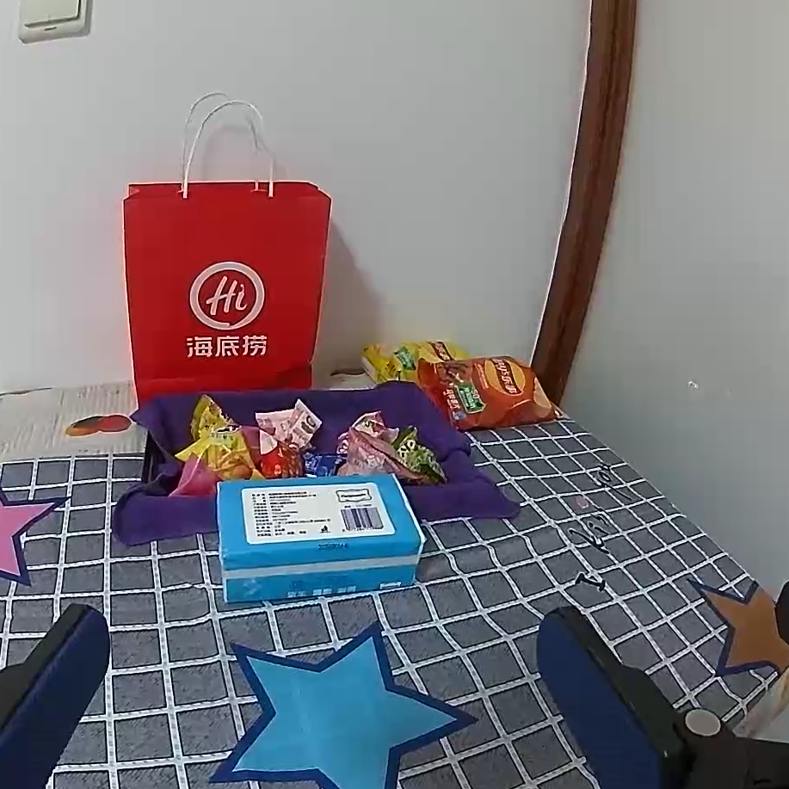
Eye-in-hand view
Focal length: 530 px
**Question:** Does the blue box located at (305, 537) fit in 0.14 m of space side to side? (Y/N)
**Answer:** Y

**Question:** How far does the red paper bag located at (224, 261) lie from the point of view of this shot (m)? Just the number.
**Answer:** 0.544

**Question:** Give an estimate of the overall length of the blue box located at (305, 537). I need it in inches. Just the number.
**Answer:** 6.1

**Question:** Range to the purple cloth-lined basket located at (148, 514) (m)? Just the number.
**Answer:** 0.442

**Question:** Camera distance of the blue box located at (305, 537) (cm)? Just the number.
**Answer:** 39.1

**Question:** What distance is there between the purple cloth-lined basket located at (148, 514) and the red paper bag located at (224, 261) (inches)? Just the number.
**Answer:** 11.3

